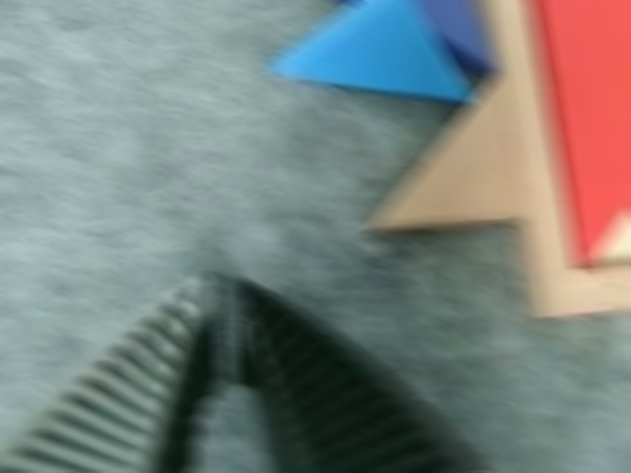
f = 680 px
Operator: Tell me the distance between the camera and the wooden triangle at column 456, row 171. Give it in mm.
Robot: Approx. 154 millimetres.
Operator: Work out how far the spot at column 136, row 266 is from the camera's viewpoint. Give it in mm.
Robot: Approx. 144 millimetres.
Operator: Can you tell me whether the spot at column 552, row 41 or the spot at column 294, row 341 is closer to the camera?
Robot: The spot at column 294, row 341.
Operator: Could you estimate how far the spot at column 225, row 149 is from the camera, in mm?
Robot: Approx. 150 millimetres.
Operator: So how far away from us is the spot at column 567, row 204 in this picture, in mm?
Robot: Approx. 155 millimetres.
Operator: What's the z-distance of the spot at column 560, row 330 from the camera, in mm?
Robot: Approx. 157 millimetres.
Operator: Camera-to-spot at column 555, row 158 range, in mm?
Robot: Approx. 157 millimetres.
